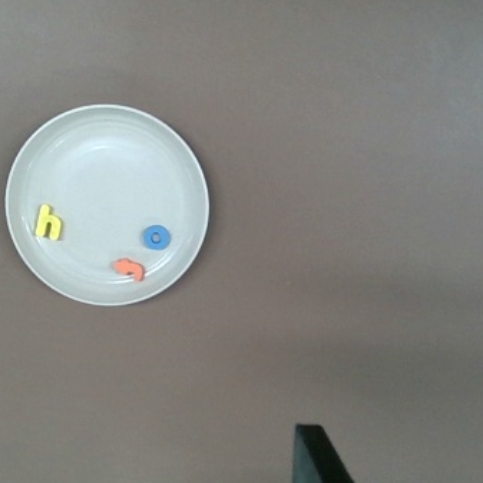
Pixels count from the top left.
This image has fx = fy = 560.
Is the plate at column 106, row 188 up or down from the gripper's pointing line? Up.
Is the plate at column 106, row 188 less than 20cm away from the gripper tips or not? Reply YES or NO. NO.
